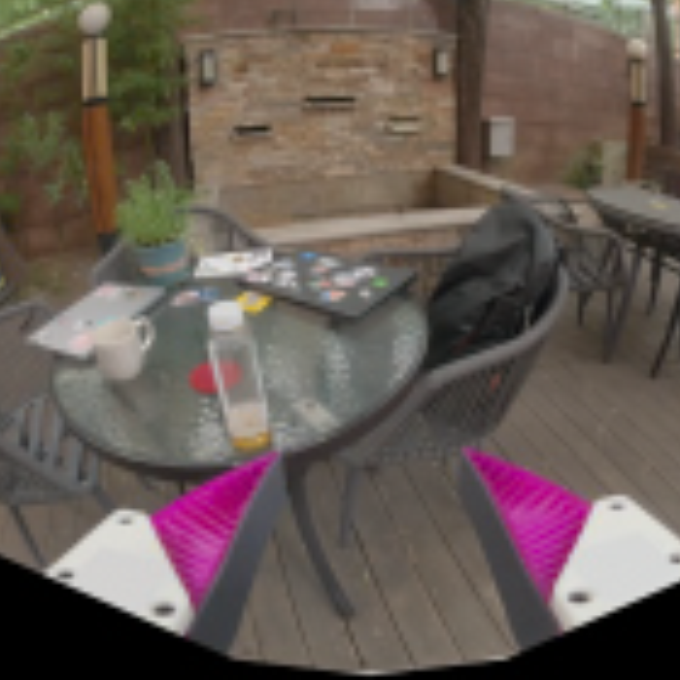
* **3D distance between point [221, 80] and point [191, 60] (metres):** 0.33
* **estimated depth of the brick wall at [323, 89] (metres):** 3.25
